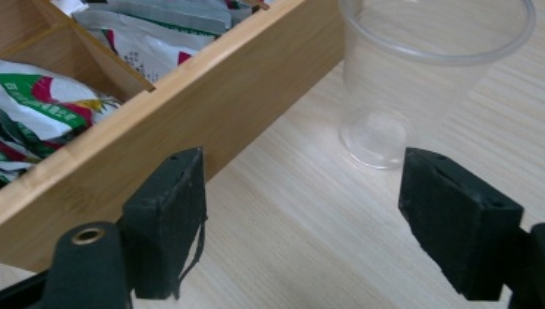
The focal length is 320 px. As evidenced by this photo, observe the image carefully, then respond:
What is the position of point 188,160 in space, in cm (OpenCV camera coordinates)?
(-2.3, 0.2, 8.7)

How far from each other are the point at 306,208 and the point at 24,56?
16.1 centimetres

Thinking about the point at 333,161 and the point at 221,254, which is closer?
the point at 221,254

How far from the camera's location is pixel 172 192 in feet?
0.234

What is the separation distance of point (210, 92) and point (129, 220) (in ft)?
0.295

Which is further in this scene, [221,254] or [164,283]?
[221,254]

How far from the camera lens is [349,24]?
0.118 meters

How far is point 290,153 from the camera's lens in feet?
0.650

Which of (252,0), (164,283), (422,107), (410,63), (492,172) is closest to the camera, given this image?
(164,283)

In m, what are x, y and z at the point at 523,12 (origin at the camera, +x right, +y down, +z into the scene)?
(0.095, -0.054, 0.118)

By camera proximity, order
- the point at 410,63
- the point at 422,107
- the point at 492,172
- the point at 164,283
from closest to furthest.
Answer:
the point at 164,283 < the point at 410,63 < the point at 422,107 < the point at 492,172

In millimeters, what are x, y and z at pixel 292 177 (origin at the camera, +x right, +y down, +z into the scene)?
(12, 14, 189)

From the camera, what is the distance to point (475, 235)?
0.067m

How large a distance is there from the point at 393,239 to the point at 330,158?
0.057m

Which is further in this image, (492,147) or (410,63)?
(492,147)

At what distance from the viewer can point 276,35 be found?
0.517 ft

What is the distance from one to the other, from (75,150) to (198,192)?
0.060m

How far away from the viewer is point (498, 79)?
220mm

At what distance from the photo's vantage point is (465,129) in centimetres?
20.0

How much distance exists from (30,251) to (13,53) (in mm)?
93

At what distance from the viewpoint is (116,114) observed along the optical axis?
0.409 ft

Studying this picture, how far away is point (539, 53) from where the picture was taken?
231mm

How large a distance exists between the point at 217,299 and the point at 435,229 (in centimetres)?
11.5
